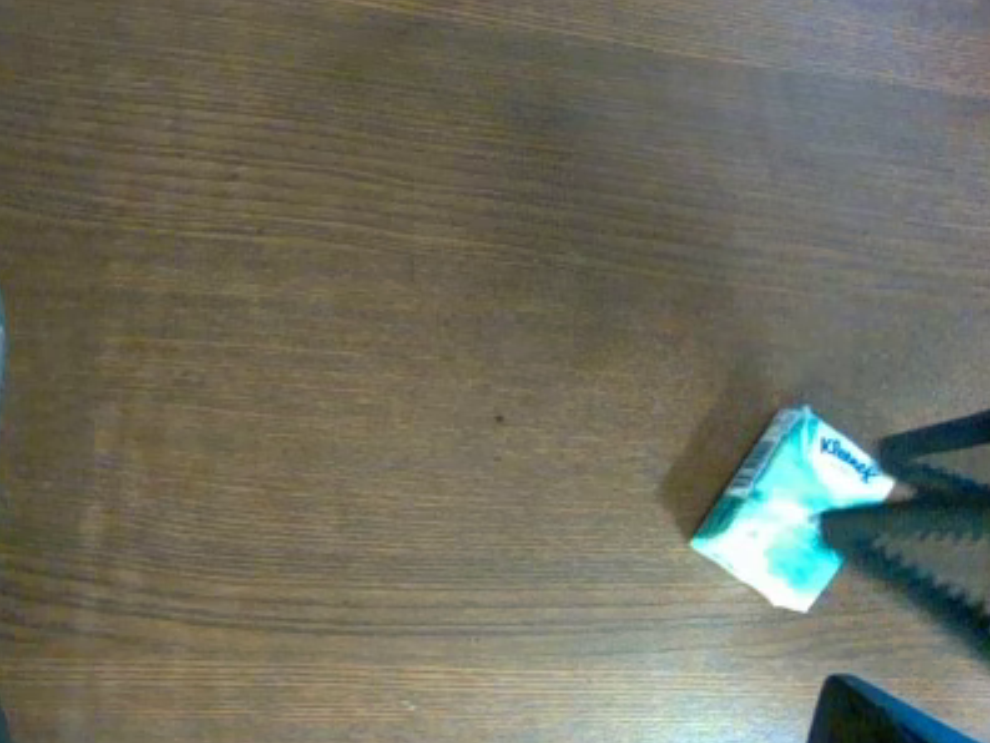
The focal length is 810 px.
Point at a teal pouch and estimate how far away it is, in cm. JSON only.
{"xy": [804, 474], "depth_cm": 34.2}
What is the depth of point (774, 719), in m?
0.37
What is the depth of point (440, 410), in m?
0.35
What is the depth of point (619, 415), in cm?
36.2
